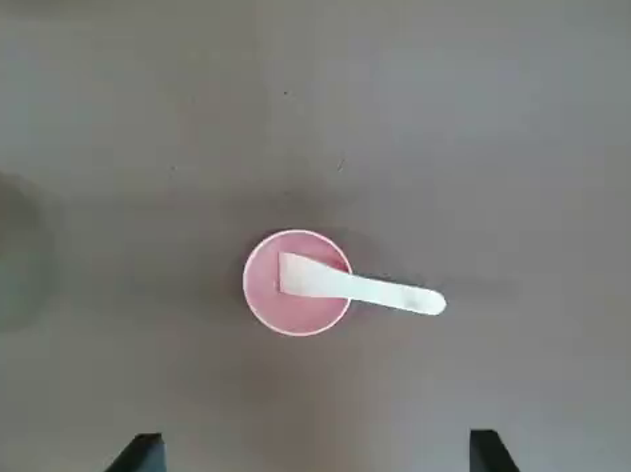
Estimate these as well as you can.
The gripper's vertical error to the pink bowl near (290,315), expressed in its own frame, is 66 mm down.
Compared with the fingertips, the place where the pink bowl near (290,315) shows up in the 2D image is higher.
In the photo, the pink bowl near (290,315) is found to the left of the gripper.
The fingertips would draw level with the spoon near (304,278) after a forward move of 438 mm.
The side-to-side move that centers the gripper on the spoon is 45 mm to the left.
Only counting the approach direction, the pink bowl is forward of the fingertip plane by 433 mm.
